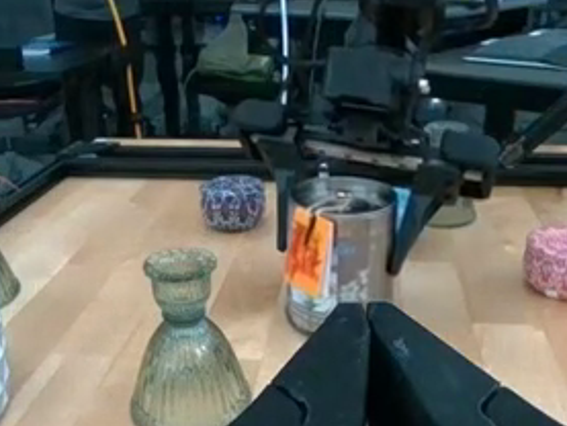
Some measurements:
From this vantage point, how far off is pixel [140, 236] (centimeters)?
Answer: 63.4 cm
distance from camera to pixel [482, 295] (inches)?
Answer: 20.1 in
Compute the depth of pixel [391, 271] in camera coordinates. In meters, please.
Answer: 0.458 m
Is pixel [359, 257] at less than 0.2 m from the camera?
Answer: No
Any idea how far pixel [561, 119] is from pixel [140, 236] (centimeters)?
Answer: 47.1 cm
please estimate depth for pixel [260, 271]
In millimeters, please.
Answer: 558 mm
